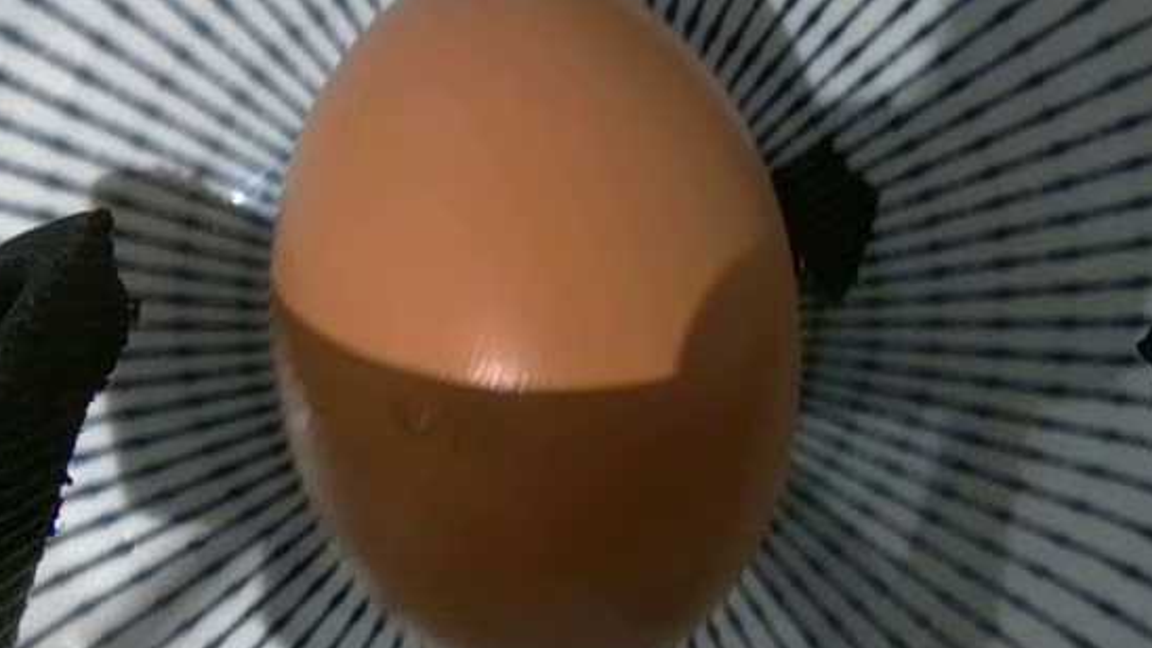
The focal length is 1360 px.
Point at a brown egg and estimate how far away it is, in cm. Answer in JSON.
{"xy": [537, 322], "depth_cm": 9.3}
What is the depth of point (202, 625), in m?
0.14
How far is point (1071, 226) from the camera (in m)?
0.13
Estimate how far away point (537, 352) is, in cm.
9.3
